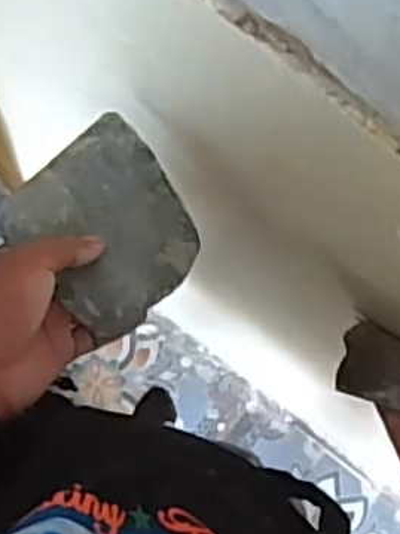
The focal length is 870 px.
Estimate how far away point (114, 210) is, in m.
0.485
